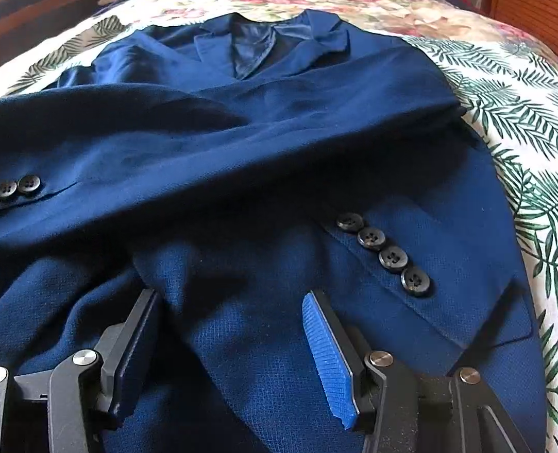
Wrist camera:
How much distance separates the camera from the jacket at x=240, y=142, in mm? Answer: 165mm.
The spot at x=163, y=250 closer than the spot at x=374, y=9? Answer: Yes.
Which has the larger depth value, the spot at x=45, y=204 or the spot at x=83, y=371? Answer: The spot at x=45, y=204.
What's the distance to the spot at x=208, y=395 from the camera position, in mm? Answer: 96mm.
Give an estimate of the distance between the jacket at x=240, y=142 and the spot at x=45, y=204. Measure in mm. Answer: 110mm.
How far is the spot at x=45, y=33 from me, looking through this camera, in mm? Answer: 967mm.
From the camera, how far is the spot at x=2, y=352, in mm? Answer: 76mm.
